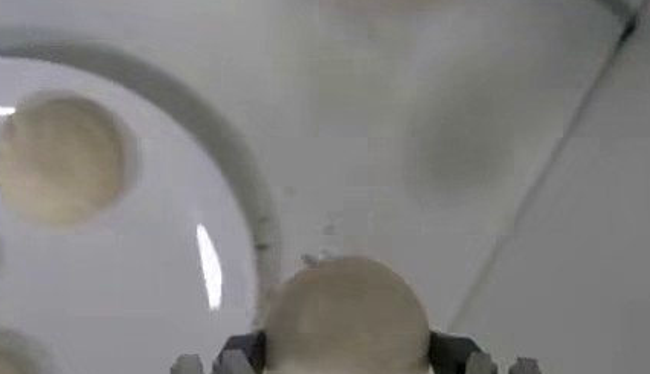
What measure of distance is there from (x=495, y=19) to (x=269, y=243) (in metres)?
0.28

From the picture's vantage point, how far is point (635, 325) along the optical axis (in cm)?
31.0

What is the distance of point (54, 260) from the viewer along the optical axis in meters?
0.37

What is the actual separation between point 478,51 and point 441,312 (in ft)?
0.78

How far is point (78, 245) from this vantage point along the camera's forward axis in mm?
370

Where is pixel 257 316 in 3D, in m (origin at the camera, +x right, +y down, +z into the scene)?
(-0.057, 0.108, 0.410)

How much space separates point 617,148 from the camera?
0.41 metres

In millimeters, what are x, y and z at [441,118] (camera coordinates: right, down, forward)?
(102, -59, 441)

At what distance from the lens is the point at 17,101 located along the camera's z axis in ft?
1.12

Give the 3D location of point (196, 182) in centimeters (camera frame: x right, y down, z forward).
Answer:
(-9.5, -0.3, 36.9)

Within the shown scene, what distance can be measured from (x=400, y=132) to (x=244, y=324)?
206 millimetres

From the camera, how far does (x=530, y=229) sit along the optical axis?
17.52 inches

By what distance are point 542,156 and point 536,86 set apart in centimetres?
6.5

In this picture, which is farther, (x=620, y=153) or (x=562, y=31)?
(x=562, y=31)

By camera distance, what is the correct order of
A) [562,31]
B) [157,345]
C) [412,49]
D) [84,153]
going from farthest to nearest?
[562,31]
[412,49]
[157,345]
[84,153]

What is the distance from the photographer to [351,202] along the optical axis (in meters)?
0.43

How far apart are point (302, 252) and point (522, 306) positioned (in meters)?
0.18

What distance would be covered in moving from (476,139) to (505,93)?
0.160 ft

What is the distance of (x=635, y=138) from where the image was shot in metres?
0.41

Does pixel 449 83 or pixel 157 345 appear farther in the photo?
pixel 449 83

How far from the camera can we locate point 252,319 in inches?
15.78

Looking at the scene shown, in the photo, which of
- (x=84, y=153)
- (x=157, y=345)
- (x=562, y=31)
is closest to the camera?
(x=84, y=153)

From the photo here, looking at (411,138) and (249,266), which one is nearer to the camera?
(249,266)
